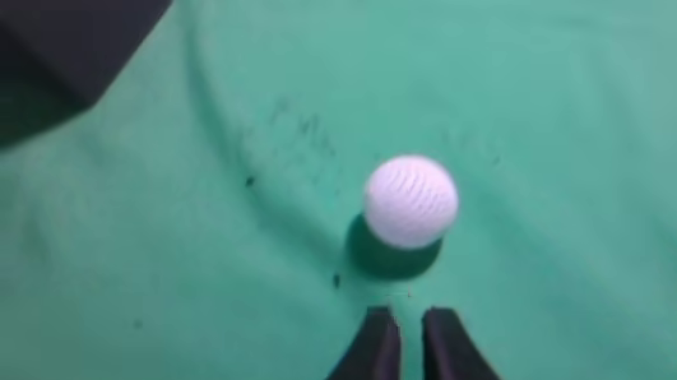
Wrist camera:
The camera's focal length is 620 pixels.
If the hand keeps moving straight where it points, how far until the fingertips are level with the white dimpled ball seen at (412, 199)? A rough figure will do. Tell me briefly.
Looks like 5 in.

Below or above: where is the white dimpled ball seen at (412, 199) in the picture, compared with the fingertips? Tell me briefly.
In the picture, the white dimpled ball seen at (412, 199) is above the fingertips.

